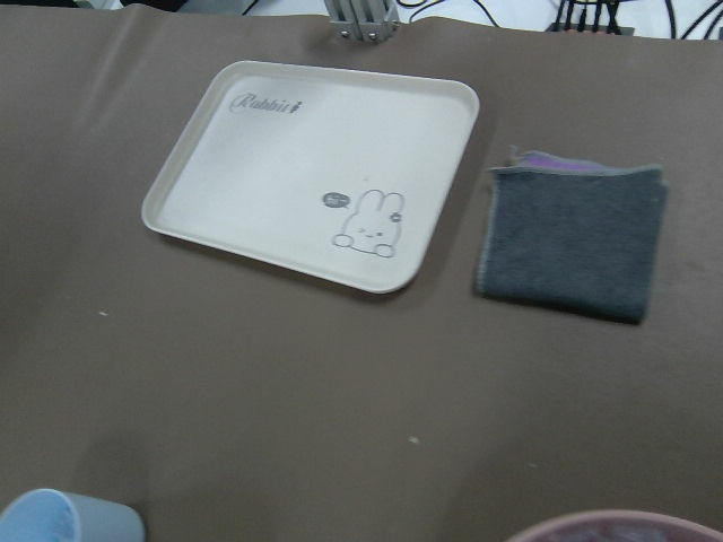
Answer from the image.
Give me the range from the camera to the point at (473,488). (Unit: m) 0.362 meters.
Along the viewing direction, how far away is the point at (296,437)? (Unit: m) 0.411 meters.
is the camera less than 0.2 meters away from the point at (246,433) Nope.
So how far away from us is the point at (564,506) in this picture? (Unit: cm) 34.3 centimeters.
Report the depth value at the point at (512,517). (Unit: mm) 348 millimeters.
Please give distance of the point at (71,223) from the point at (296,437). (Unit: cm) 36.8 centimeters.
